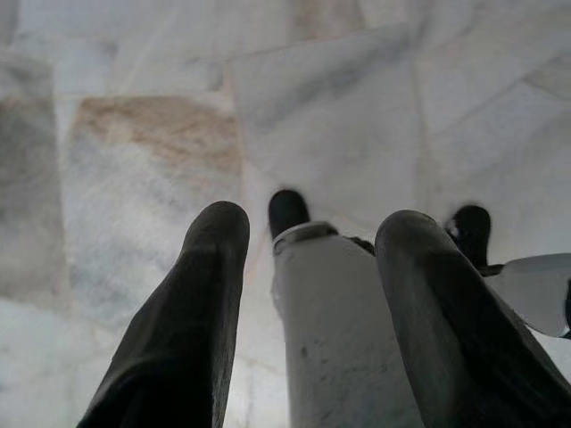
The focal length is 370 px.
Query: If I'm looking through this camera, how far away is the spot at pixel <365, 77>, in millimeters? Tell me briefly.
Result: 617 mm.
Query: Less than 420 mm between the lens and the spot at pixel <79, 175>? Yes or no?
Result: no
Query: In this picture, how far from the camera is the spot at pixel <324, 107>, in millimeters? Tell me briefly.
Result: I'd estimate 619 mm.
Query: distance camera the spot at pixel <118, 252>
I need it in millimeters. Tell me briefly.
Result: Somewhere near 634 mm.
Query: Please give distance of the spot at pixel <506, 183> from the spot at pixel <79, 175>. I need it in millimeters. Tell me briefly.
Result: Roughly 739 mm in a straight line.
